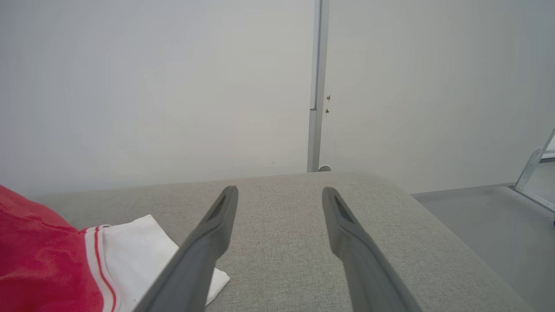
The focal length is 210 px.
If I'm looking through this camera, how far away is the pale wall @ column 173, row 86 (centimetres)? 49.9 centimetres
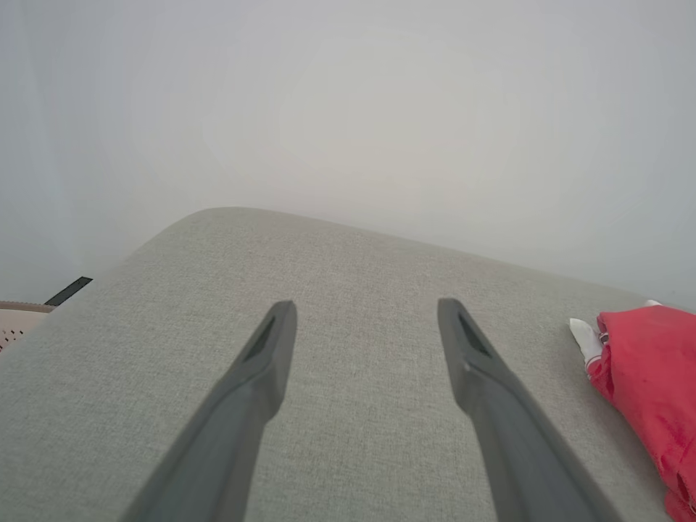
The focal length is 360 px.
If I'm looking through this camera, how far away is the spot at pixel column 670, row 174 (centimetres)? 55.2 centimetres
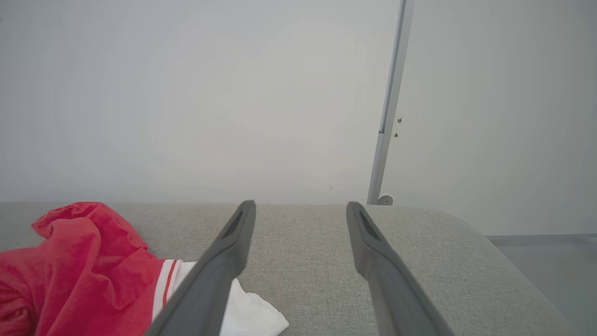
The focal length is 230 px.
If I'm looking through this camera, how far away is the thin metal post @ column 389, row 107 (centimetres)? 56.3 centimetres
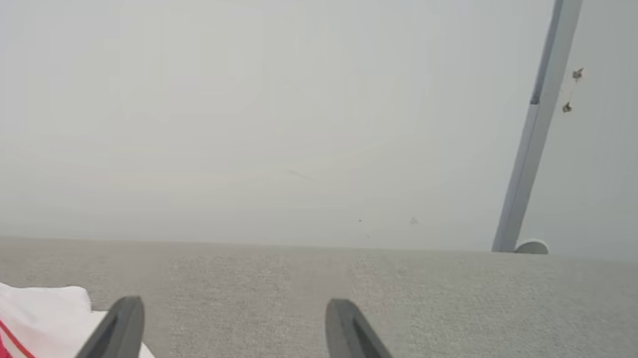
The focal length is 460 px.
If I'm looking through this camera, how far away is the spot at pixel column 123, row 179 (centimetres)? 56.7 centimetres
